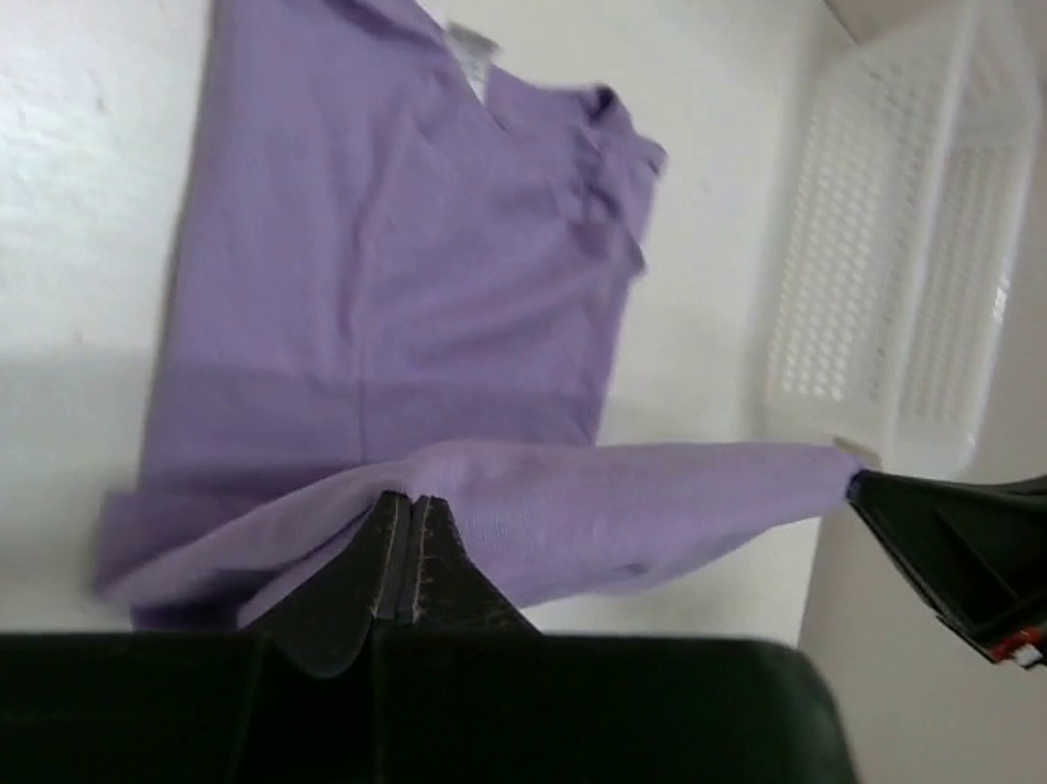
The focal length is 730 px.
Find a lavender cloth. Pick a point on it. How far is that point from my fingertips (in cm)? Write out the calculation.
Where the fingertips would meet: at (414, 512), depth ≈ 14.9 cm
Lavender cloth: at (663, 524), depth ≈ 22.8 cm
Ahead = object depth - fingertip depth = 22.8 - 14.9 = 7.9 cm
Right of the fingertips ≈ 7.5 cm
Down from the fingertips ≈ 1.3 cm
Distance = √(ahead² + right² + down²) = √(7.9² + 7.5² + 1.3²) = 11.0 cm
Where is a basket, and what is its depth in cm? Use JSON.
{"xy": [918, 163], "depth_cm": 48.8}
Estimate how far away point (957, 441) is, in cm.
64.7
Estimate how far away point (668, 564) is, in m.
0.244
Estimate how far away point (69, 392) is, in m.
0.233
